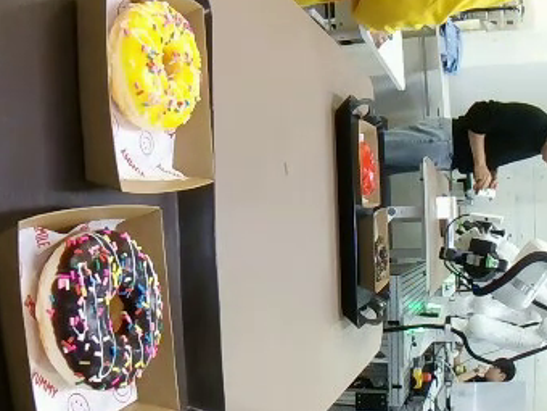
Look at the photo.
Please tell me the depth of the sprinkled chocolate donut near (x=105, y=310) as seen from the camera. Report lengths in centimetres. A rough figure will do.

31

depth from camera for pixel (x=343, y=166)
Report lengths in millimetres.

935

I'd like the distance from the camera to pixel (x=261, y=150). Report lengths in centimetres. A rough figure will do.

65

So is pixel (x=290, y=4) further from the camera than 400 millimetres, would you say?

yes

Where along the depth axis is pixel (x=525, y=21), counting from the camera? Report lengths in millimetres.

4297

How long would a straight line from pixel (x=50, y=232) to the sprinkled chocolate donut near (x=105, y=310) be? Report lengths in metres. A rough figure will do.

0.05

